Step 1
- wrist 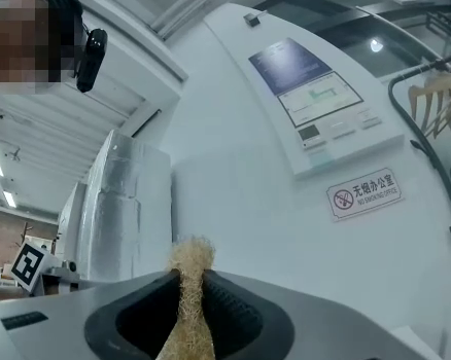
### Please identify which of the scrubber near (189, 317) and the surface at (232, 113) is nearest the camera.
scrubber near (189, 317)

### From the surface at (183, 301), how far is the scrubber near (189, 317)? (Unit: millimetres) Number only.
15

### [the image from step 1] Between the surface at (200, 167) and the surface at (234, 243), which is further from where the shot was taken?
surface at (200, 167)

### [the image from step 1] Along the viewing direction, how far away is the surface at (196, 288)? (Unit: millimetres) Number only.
89

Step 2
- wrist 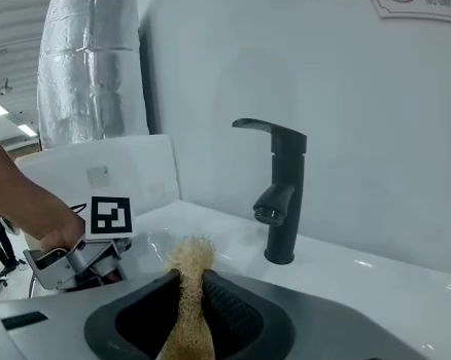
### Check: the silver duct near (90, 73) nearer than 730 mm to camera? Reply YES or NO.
YES

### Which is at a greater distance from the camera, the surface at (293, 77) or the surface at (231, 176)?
surface at (231, 176)

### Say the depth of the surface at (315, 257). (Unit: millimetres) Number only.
211

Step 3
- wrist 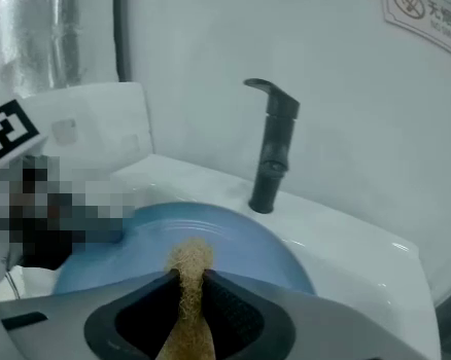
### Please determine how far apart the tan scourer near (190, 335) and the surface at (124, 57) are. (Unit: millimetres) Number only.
676

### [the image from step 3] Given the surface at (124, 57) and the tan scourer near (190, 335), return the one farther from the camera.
surface at (124, 57)

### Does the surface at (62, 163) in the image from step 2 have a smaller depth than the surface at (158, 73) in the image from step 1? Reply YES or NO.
YES

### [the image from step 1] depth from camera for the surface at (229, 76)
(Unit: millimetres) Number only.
995

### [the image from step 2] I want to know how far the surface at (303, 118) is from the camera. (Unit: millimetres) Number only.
263

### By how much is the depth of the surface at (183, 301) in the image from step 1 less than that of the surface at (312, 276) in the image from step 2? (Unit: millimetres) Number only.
96

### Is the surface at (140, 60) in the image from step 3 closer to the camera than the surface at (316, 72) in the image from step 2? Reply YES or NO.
NO

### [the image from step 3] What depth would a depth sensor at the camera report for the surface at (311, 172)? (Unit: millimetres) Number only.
309

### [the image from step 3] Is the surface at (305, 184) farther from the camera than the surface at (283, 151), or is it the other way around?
surface at (305, 184)

